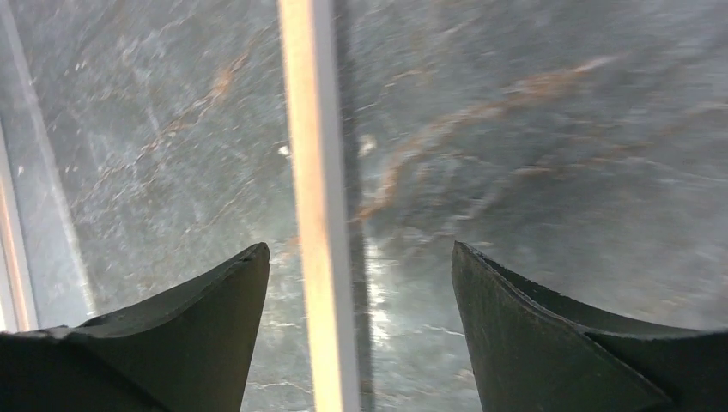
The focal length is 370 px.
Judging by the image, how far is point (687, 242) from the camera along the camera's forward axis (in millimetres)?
132

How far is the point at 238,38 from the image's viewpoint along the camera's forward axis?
0.200m

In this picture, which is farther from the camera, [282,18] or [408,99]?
[282,18]

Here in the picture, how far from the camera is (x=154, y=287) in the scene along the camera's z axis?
258 mm

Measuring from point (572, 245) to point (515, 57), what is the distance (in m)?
0.078

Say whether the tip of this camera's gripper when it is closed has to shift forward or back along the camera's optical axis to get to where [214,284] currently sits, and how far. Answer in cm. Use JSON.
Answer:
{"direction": "back", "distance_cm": 5.1}

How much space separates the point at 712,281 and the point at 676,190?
3.5 cm

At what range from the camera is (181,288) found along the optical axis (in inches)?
3.78

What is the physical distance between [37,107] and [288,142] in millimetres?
237

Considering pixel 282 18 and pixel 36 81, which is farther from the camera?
pixel 36 81

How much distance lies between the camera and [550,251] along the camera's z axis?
0.151 meters

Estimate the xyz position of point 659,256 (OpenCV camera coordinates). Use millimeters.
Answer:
(110, 18, 136)

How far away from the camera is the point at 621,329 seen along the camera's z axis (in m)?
0.064

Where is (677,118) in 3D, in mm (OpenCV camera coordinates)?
(111, -31, 129)

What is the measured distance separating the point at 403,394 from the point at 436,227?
89 mm

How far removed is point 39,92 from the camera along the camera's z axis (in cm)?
28.2

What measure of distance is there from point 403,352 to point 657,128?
0.142 metres

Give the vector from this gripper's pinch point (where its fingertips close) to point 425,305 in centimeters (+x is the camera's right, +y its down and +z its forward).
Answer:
(3.1, 3.0, 2.7)

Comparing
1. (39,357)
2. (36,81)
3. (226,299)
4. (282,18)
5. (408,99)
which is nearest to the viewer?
(39,357)

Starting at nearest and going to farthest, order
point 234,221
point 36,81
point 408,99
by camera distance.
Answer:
point 408,99 → point 234,221 → point 36,81

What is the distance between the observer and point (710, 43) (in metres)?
0.123

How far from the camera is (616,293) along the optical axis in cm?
14.4

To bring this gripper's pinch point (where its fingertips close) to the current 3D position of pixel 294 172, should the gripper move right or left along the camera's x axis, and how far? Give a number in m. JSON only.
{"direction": "left", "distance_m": 0.035}

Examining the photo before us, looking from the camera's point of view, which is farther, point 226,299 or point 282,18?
point 282,18

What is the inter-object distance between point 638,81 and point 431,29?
8.1 centimetres

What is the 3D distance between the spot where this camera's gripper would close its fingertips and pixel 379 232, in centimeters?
3.4

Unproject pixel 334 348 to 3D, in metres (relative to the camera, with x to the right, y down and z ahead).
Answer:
(-0.015, 0.076, 0.198)
